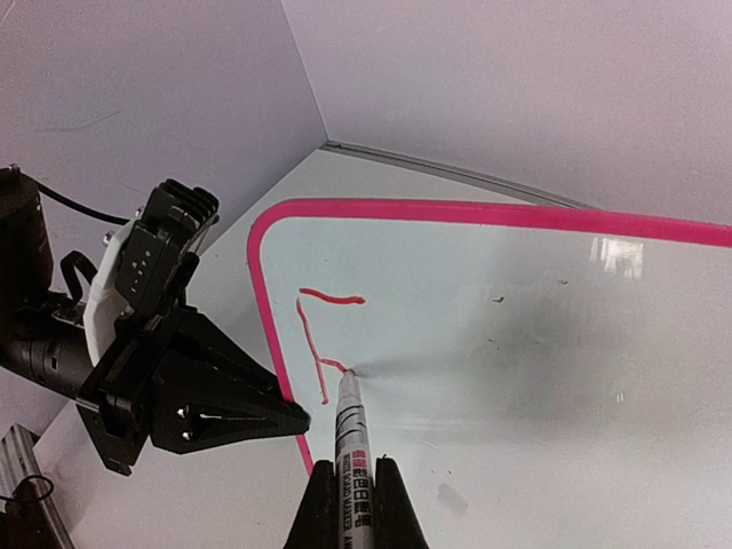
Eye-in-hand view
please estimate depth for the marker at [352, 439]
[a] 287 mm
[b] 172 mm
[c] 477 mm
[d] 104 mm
d
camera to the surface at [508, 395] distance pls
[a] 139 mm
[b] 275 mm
a
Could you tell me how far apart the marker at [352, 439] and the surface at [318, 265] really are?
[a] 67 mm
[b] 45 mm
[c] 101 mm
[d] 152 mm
a
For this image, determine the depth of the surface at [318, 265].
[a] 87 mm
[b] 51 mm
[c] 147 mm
c
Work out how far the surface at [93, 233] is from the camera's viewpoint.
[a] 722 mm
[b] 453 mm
b
